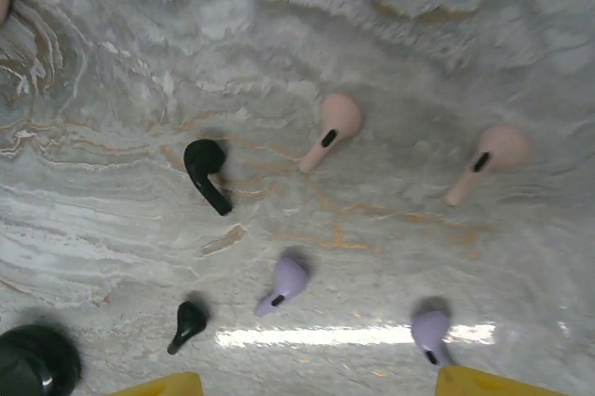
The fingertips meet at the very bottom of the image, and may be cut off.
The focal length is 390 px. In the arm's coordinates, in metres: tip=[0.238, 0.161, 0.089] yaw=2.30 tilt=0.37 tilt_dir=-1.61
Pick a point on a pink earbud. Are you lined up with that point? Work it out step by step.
Pink earbud: at (333, 129)
Going straight down, the gripper lands at: (367, 288)
Offset right in the picture ≈ -0.011 m
Offset up in the picture ≈ 0.065 m
Picture right, in the arm's axes = (cos(yaw), sin(yaw)) = (cos(2.30), sin(2.30)) = (-0.666, 0.746)
Picture up, in the arm's axes = (-sin(yaw), cos(yaw)) = (-0.746, -0.666)
Move = offset right × picture right + offset up × picture up = -0.011 × (-0.666, 0.746) + 0.065 × (-0.746, -0.666) = (-0.041, -0.051) m
New position = tip + move = (0.238, 0.161) + (-0.041, -0.051) = (0.197, 0.110) m
Distance to move = √((-0.041)² + (-0.051)²) = 0.065 m
Lined up (within 0.02 m)? 0.065 ≥ 0.02, so no
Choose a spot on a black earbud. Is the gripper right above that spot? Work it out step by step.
Black earbud: at (188, 324)
Going straight down, the gripper lands at: (367, 288)
Offset right in the picture ≈ -0.081 m
Offset up in the picture ≈ -0.020 m
Picture right, in the arm's axes = (cos(yaw), sin(yaw)) = (cos(2.30), sin(2.30)) = (-0.666, 0.746)
Picture up, in the arm's axes = (-sin(yaw), cos(yaw)) = (-0.746, -0.666)
Move = offset right × picture right + offset up × picture up = -0.081 × (-0.666, 0.746) + (-0.020) × (-0.746, -0.666) = (0.069, -0.047) m
New position = tip + move = (0.238, 0.161) + (0.069, -0.047) = (0.307, 0.114) m
Distance to move = √(0.069² + (-0.047)²) = 0.083 m
Lined up (within 0.02 m)? 0.083 ≥ 0.02, so no
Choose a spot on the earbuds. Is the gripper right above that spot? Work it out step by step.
Earbuds: at (278, 283)
Going straight down, the gripper lands at: (367, 288)
Offset right in the picture ≈ -0.036 m
Offset up in the picture ≈ 0.003 m
Picture right, in the arm's axes = (cos(yaw), sin(yaw)) = (cos(2.30), sin(2.30)) = (-0.666, 0.746)
Picture up, in the arm's axes = (-sin(yaw), cos(yaw)) = (-0.746, -0.666)
Move = offset right × picture right + offset up × picture up = -0.036 × (-0.666, 0.746) + 0.003 × (-0.746, -0.666) = (0.022, -0.029) m
New position = tip + move = (0.238, 0.161) + (0.022, -0.029) = (0.260, 0.132) m
Distance to move = √(0.022² + (-0.029)²) = 0.036 m
Lined up (within 0.02 m)? 0.036 ≥ 0.02, so no
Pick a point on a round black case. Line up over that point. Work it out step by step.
Round black case: at (33, 367)
Going straight down, the gripper lands at: (367, 288)
Offset right in the picture ≈ -0.172 m
Offset up in the picture ≈ -0.051 m
Picture right, in the arm's axes = (cos(yaw), sin(yaw)) = (cos(2.30), sin(2.30)) = (-0.666, 0.746)
Picture up, in the arm's axes = (-sin(yaw), cos(yaw)) = (-0.746, -0.666)
Move = offset right × picture right + offset up × picture up = -0.172 × (-0.666, 0.746) + (-0.051) × (-0.746, -0.666) = (0.153, -0.094) m
New position = tip + move = (0.238, 0.161) + (0.153, -0.094) = (0.391, 0.067) m
Distance to move = √(0.153² + (-0.094)²) = 0.180 m
Lined up to begin with (within 0.02 m)? 0.180 ≥ 0.02, so no
